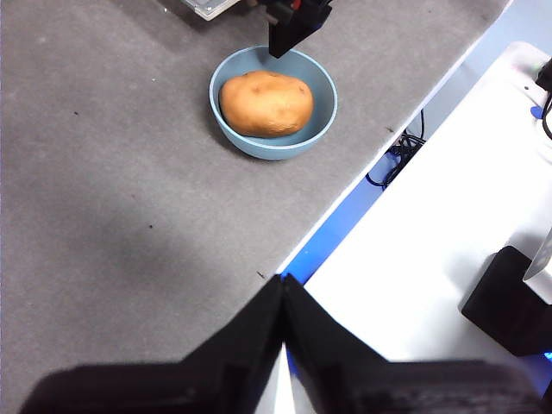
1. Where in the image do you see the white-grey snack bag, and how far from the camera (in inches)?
No white-grey snack bag in this image.
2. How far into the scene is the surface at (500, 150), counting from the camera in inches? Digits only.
17.2
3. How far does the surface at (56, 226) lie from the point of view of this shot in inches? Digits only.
13.7
